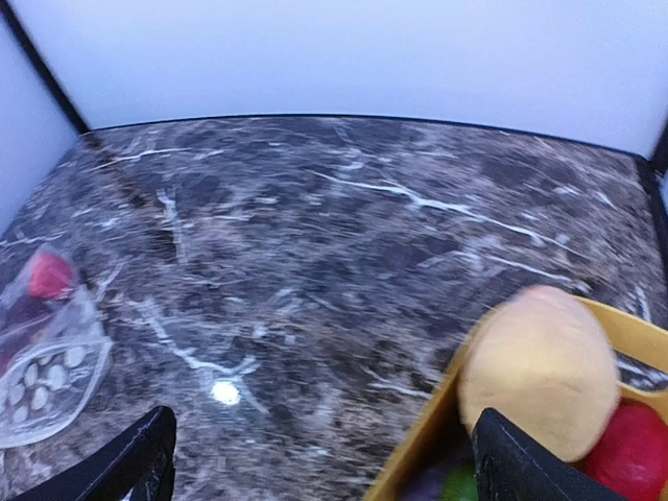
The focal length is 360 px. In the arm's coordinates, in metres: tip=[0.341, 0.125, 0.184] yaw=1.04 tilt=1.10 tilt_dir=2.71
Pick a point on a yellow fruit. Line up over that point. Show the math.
Yellow fruit: at (541, 365)
Going straight down, the gripper lands at: (373, 461)
Gap right in the picture ~ 0.087 m
Gap up in the picture ~ 0.024 m
Picture right, in the arm's axes = (cos(yaw), sin(yaw)) = (cos(1.04), sin(1.04)) = (0.506, 0.862)
Picture up, in the arm's axes = (-sin(yaw), cos(yaw)) = (-0.862, 0.506)
Move = gap right * picture right + gap up * picture up = 0.087 * (0.506, 0.862) + 0.024 * (-0.862, 0.506) = (0.023, 0.087) m
New position = tip + move = (0.341, 0.125) + (0.023, 0.087) = (0.364, 0.212) m
Distance to move = sqrt(0.023**2 + 0.087**2) = 0.090 m
Lined up before the move (within 0.02 m)? 0.090 >= 0.02, so no
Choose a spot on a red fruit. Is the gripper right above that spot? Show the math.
Red fruit: at (52, 277)
Going straight down, the gripper lands at: (373, 461)
Gap right in the picture ~ -0.383 m
Gap up in the picture ~ 0.180 m
Picture right, in the arm's axes = (cos(yaw), sin(yaw)) = (cos(1.04), sin(1.04)) = (0.506, 0.862)
Picture up, in the arm's axes = (-sin(yaw), cos(yaw)) = (-0.862, 0.506)
Move = gap right * picture right + gap up * picture up = -0.383 * (0.506, 0.862) + 0.180 * (-0.862, 0.506) = (-0.349, -0.239) m
New position = tip + move = (0.341, 0.125) + (-0.349, -0.239) = (-0.008, -0.114) m
Distance to move = sqrt((-0.349)**2 + (-0.239)**2) = 0.423 m
Lined up (within 0.02 m)? 0.423 >= 0.02, so no
